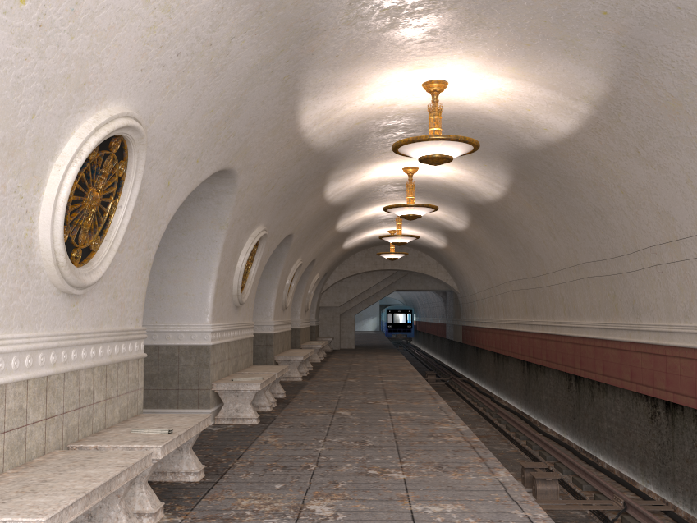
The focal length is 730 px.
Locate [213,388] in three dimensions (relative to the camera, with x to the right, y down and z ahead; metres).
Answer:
(-1.67, 1.57, 8.96)

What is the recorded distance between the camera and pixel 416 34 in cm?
690

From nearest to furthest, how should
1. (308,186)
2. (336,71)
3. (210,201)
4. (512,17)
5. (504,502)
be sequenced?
(504,502) → (512,17) → (336,71) → (210,201) → (308,186)

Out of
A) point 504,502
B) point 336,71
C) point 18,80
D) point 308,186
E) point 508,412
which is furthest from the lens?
point 508,412

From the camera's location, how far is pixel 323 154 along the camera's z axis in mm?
10237

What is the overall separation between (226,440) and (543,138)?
544 centimetres

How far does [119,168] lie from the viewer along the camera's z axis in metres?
4.91

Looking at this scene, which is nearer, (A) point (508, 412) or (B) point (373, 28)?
(B) point (373, 28)

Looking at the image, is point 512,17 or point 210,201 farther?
point 210,201

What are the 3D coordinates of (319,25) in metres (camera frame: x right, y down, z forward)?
(-0.24, -1.95, 6.00)

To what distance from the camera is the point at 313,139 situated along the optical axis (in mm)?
9166

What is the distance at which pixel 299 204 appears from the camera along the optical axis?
1206cm

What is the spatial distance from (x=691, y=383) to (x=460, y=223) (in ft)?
33.3

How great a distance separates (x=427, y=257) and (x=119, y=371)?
22406 mm

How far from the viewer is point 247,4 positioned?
4979 millimetres

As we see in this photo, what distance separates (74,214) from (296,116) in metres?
3.81

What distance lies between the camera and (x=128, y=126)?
4.54m

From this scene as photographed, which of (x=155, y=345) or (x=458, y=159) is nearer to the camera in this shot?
(x=155, y=345)

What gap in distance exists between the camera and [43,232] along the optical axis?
13.5ft

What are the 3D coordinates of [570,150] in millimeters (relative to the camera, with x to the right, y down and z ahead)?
(2818, -1404, 9236)

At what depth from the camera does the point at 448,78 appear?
825cm

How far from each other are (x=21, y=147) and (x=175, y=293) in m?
5.40

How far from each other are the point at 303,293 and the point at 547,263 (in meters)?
8.77
